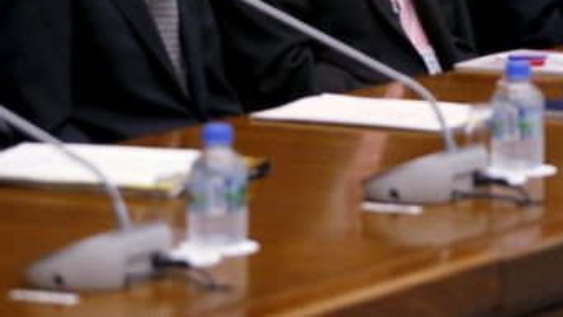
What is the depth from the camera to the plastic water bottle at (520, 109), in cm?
480.7
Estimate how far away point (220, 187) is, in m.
4.202
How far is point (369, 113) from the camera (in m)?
5.563
